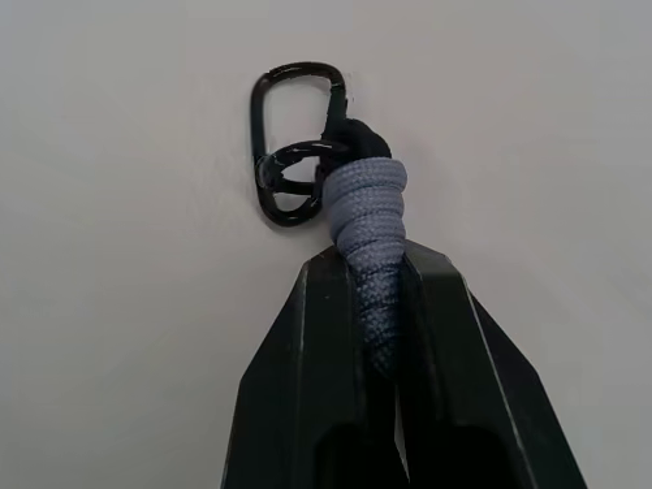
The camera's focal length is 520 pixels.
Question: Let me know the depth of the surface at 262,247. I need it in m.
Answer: around 0.116 metres

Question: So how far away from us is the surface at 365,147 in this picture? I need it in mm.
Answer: around 99 millimetres

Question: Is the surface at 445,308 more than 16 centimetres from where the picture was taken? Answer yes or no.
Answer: no

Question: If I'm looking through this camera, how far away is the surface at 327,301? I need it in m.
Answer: around 0.069 metres

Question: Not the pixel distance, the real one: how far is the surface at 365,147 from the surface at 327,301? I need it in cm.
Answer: around 4.1 centimetres

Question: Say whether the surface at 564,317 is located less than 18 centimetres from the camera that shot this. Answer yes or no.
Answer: yes

